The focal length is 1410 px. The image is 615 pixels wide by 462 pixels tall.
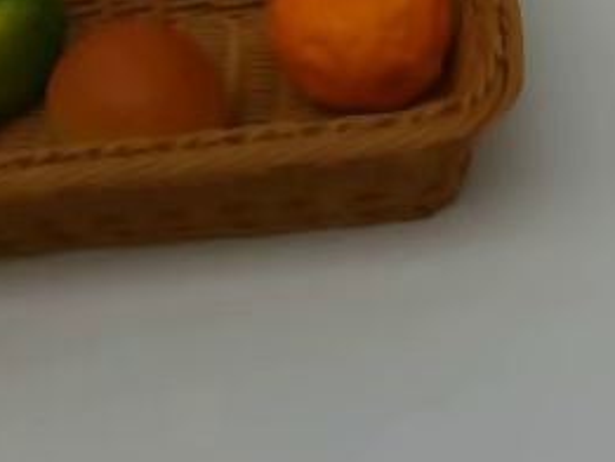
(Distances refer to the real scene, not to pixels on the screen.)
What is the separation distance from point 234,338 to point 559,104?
0.18m

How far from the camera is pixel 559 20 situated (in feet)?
2.19

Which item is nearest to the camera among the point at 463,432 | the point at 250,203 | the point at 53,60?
the point at 463,432

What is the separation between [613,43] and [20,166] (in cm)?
27.7

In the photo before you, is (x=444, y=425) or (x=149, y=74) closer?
(x=444, y=425)

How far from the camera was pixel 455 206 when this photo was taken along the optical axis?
578 mm

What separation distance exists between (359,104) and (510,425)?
169mm

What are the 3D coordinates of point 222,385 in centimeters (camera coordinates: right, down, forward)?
(-3.1, 5.6, 52.4)

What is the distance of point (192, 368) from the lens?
53.3 cm

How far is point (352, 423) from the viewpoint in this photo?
500mm

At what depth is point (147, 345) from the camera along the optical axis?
1.791 feet

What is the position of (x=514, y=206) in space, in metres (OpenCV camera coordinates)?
(0.084, -0.010, 0.572)

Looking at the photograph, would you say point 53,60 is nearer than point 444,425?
No

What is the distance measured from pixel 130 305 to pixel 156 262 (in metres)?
0.03

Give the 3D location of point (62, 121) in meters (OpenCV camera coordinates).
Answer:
(-0.095, -0.042, 0.576)

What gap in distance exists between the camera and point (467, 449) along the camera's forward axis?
1.583 ft

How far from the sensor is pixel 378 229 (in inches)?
22.64

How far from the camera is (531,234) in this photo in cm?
55.8

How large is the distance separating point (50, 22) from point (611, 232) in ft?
0.82

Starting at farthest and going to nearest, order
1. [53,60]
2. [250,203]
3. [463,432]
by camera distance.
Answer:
[53,60]
[250,203]
[463,432]

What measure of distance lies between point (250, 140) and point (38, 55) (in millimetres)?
140

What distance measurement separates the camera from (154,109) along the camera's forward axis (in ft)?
1.83
